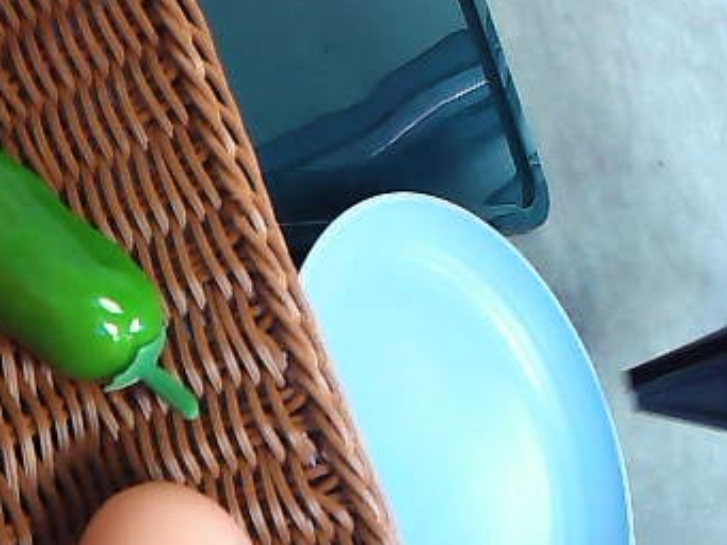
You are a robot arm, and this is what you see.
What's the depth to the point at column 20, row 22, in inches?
10.8
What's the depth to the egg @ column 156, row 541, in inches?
8.7
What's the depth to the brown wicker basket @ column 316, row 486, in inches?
9.9
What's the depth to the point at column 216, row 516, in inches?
9.2
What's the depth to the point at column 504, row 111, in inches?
19.9
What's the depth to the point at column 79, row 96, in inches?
10.5
